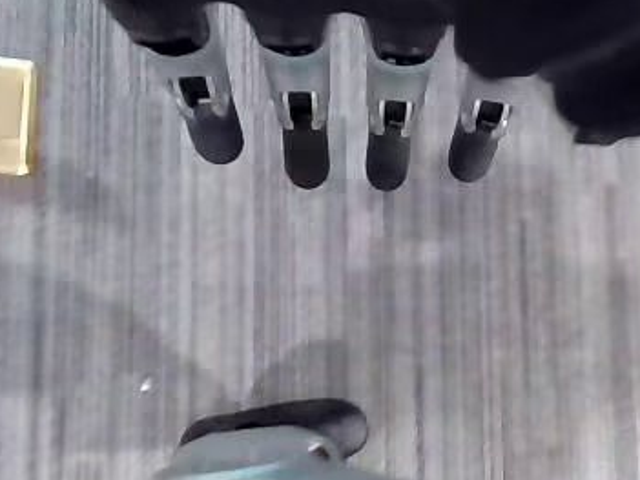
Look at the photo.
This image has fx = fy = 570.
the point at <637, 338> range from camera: 23.5 in.
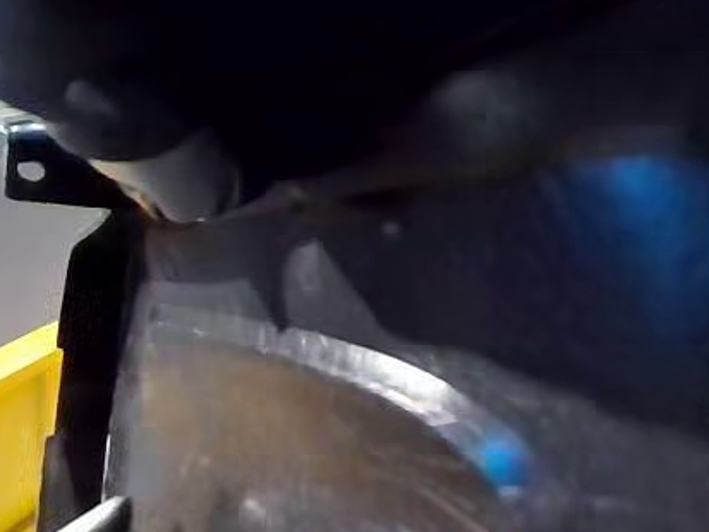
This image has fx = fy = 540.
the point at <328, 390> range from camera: 6.0 in.
